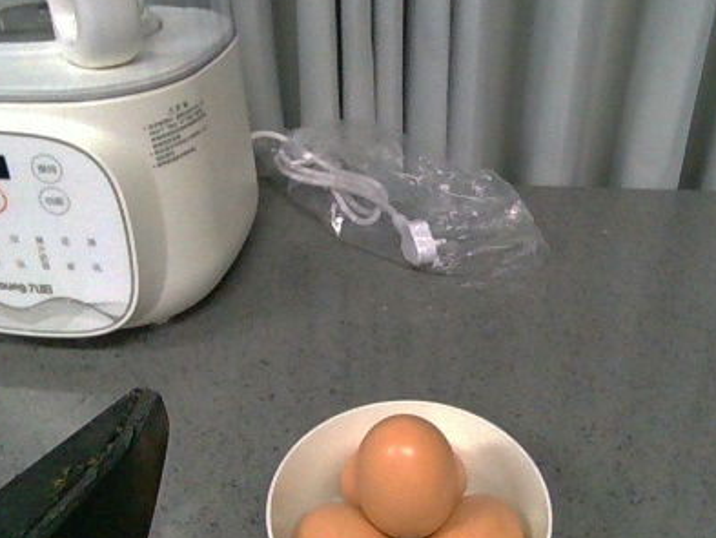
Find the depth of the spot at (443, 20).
Its depth is about 59.4 cm.

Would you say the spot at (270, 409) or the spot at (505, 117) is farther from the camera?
The spot at (505, 117), I'd say.

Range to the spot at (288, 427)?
Approximately 40.8 cm.

